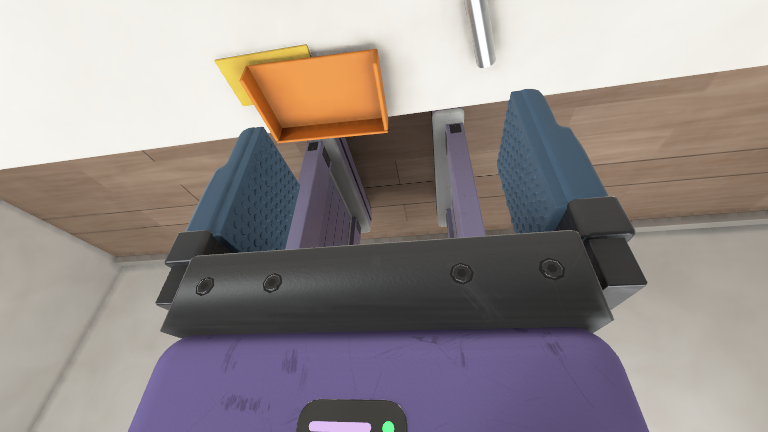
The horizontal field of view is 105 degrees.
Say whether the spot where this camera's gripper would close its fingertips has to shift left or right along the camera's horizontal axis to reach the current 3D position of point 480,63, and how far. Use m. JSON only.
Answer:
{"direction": "right", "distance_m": 0.100}

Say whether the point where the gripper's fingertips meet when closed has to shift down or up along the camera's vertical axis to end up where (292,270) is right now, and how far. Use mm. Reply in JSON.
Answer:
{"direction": "down", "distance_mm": 43}

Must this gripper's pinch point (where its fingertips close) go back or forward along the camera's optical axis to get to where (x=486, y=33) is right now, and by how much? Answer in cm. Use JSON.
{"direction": "forward", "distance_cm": 15.9}

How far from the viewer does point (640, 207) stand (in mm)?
1716

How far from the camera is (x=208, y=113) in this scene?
1.286 feet

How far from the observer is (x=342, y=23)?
299 millimetres

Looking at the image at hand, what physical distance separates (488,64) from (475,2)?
0.062m

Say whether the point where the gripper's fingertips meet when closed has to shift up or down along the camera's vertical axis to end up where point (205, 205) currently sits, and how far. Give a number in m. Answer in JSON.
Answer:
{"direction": "down", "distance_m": 0.027}

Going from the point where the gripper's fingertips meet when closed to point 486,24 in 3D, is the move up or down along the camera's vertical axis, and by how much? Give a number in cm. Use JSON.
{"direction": "up", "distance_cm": 15.1}

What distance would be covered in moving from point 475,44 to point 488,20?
2.3 centimetres

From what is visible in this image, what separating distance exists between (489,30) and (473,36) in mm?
15

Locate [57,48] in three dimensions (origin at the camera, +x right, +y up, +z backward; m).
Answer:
(-0.360, 0.185, -0.326)

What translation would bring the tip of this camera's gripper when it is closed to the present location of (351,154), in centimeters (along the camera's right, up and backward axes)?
(-15.0, 25.2, -122.8)

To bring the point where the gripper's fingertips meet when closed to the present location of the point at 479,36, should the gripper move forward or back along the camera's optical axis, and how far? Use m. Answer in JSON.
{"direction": "forward", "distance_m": 0.161}

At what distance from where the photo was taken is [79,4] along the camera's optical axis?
291 millimetres

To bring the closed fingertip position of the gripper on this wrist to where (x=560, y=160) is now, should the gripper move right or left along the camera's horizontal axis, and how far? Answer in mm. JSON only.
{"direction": "right", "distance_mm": 48}

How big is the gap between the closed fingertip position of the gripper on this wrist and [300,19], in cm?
25.3

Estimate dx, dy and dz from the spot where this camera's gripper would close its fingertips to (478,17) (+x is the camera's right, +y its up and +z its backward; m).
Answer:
(0.086, 0.154, -0.147)

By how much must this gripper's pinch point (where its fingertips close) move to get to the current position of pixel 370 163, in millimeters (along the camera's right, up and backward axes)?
(-68, 231, -1343)

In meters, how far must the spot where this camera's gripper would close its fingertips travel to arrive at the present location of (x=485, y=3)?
0.233
